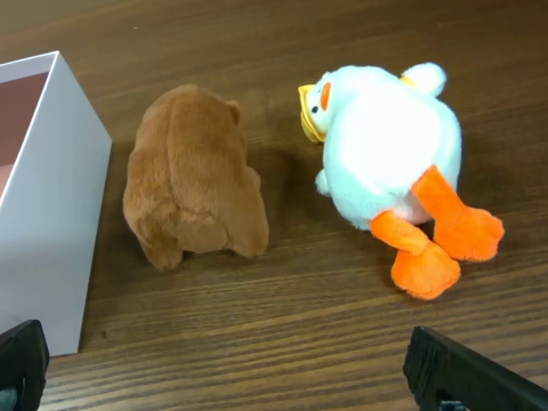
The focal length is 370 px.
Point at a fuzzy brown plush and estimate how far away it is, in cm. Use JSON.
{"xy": [194, 204], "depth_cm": 19.5}
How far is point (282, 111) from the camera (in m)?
0.322
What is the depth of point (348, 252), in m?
0.229
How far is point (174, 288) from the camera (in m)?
0.236
